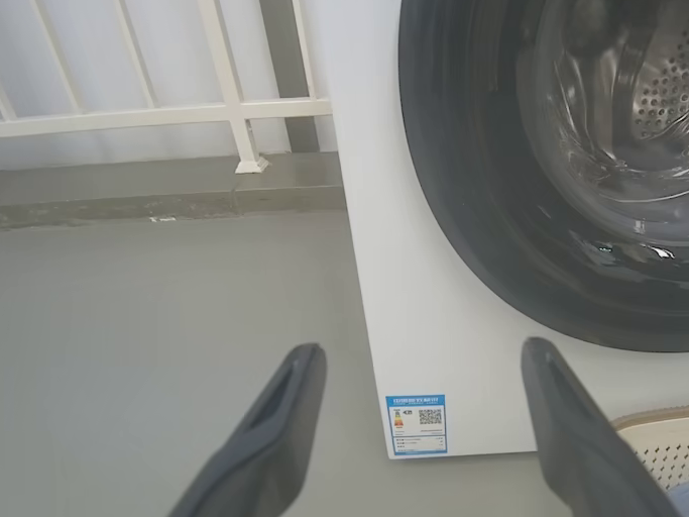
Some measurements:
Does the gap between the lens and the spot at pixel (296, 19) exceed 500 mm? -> Yes.
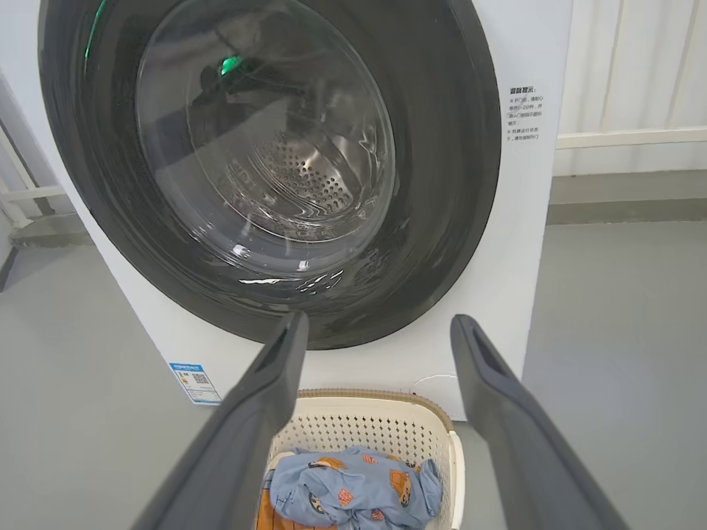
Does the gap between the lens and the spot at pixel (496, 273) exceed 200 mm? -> Yes.
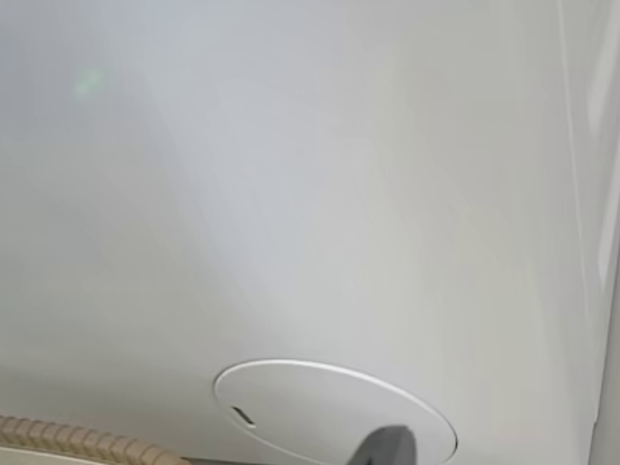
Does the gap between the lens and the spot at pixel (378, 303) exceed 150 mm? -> Yes.
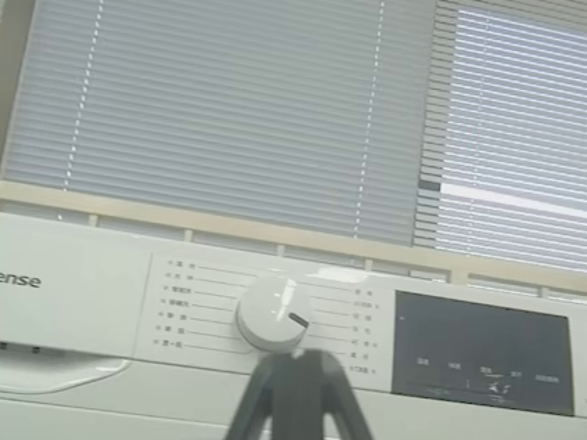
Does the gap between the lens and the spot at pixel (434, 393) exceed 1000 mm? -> No.
